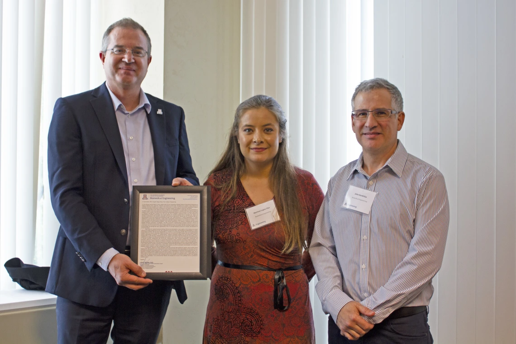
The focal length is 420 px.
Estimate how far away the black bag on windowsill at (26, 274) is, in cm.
261.5
